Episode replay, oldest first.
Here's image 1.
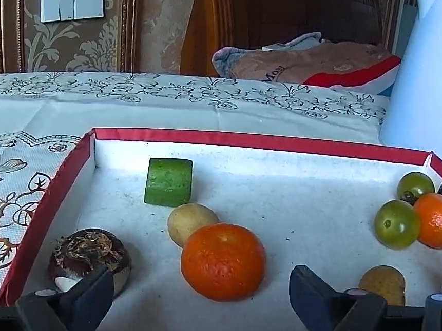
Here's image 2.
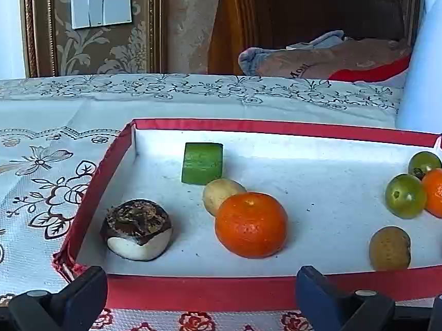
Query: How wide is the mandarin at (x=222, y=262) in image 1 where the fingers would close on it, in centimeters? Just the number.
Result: 4.3
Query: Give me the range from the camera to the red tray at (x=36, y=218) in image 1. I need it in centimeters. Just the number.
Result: 19.0
